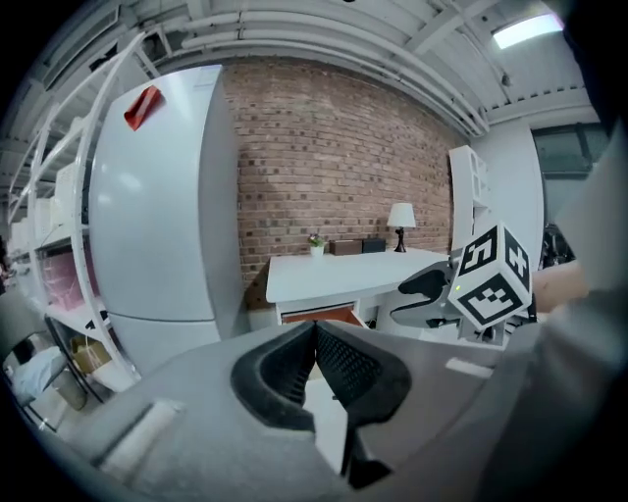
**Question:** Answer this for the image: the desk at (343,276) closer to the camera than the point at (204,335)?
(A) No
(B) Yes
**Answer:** (A)

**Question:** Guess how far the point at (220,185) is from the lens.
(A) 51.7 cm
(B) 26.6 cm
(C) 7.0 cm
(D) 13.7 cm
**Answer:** (A)

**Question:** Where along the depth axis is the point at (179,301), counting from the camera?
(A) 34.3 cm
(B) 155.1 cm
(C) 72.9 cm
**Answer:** (A)

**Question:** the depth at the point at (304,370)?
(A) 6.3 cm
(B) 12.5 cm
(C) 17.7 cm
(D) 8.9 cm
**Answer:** (D)

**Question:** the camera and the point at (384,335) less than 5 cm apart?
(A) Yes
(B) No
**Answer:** (B)

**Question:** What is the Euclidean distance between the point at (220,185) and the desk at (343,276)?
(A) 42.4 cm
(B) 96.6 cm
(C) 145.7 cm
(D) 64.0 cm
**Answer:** (D)

